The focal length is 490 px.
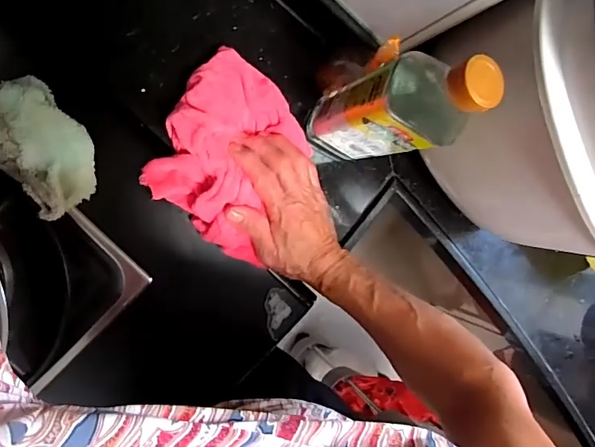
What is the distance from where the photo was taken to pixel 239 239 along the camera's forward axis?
43.7 centimetres

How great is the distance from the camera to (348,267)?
0.452m

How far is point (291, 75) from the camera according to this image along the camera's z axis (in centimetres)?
48.5

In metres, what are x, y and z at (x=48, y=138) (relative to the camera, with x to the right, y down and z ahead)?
(-0.206, -0.070, 0.370)

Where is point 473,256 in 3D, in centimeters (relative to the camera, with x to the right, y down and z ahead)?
(21.2, 4.4, 56.3)

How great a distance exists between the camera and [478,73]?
265 millimetres

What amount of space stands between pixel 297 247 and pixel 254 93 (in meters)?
0.147

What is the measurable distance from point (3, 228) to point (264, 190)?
25.2 cm

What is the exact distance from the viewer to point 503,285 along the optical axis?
58.3cm

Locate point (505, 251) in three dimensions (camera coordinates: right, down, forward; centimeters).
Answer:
(26.3, 4.1, 57.6)

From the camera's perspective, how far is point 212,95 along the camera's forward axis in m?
0.420

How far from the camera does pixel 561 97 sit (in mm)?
280

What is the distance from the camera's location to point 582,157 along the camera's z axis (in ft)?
0.944

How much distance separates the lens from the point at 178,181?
426mm
